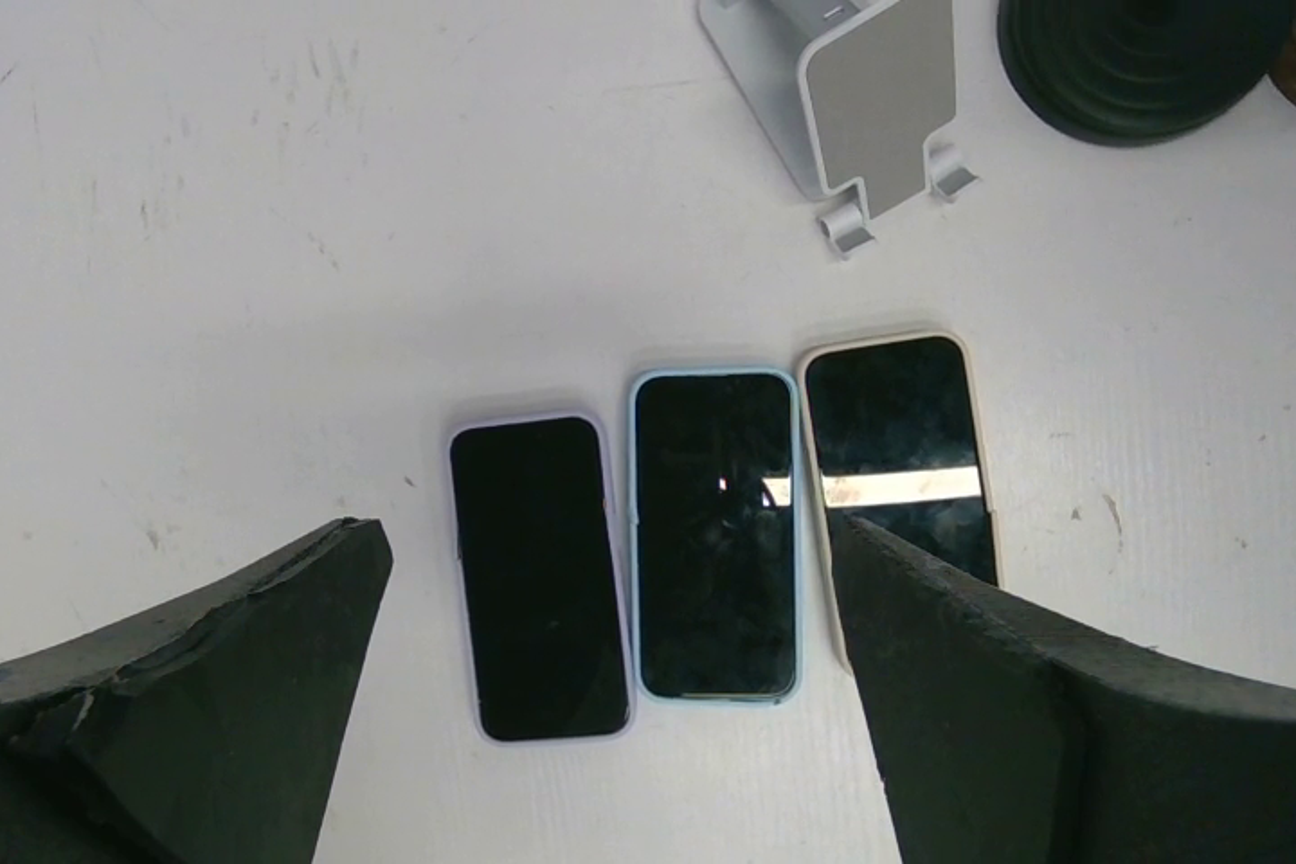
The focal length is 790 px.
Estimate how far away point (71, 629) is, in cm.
39.4
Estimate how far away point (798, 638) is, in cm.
35.1
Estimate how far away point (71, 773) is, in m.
0.07
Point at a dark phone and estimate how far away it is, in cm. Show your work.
Location: (884, 391)
Endpoints: (820, 481), (978, 457)
Size in pixels = √((978 − 820)² + (481 − 457)²) = 160 px
Real size ≈ 7.0 cm
Distance from the camera = focal length × real size ÷ size in pixels = 790 × 7.0 ÷ 160 = 34.6 cm
